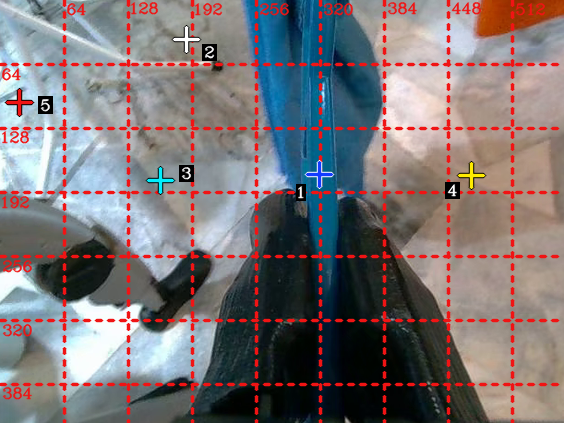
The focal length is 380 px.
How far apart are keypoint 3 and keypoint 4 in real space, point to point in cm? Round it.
70 centimetres.
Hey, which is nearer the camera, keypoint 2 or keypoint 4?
Keypoint 4.
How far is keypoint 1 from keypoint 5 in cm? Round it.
136 centimetres.
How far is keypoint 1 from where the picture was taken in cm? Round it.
8 centimetres.
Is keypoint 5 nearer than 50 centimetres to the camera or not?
No.
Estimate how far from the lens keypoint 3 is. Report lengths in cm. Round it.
90 centimetres.
